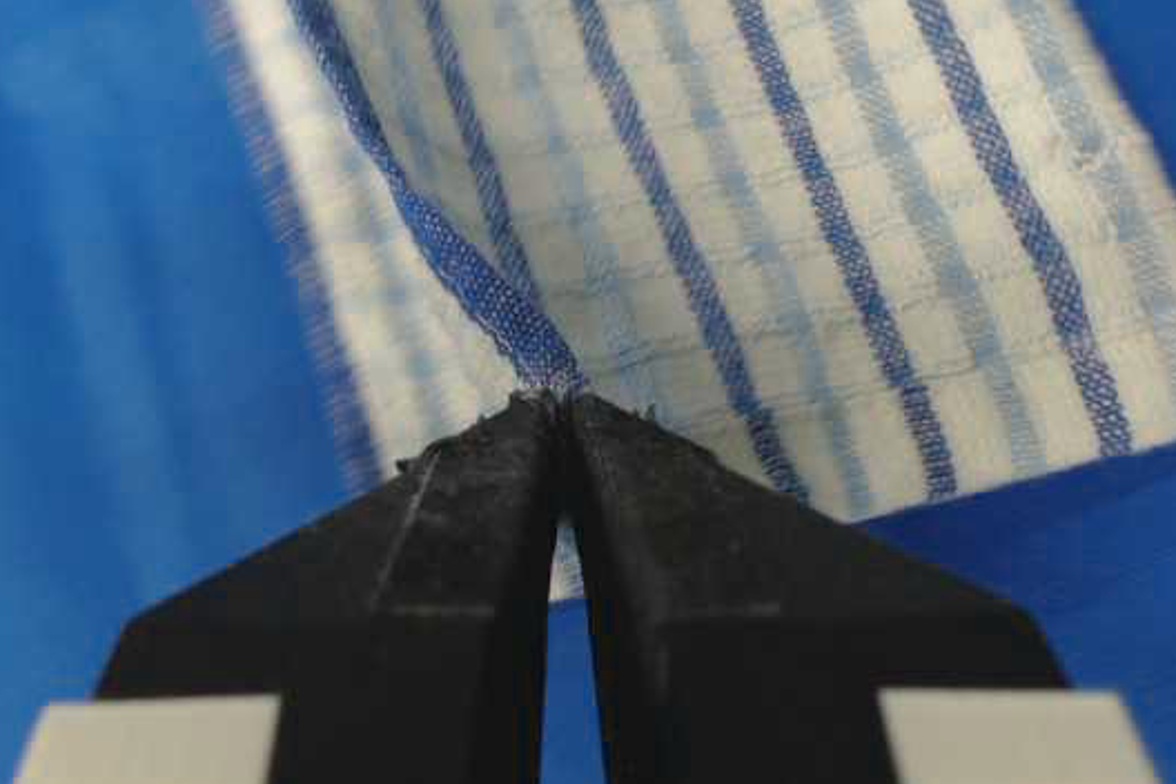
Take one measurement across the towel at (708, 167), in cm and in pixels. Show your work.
Actual size ≈ 14.3 cm
Edge pixels: (288, 167), (1161, 167)
Size in the image = 1161 - 288 = 873 px
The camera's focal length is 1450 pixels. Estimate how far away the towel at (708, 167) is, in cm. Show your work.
Depth = focal length × actual size / size in the image = 1450 × 14.3 / 873 = 23.8 cm
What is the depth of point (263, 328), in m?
0.25
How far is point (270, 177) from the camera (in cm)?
25.3
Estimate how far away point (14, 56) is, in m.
0.27
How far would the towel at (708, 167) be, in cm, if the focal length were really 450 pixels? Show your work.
Depth = focal length × actual size / size in the image = 450 × 14.3 / 873 = 7.4 cm
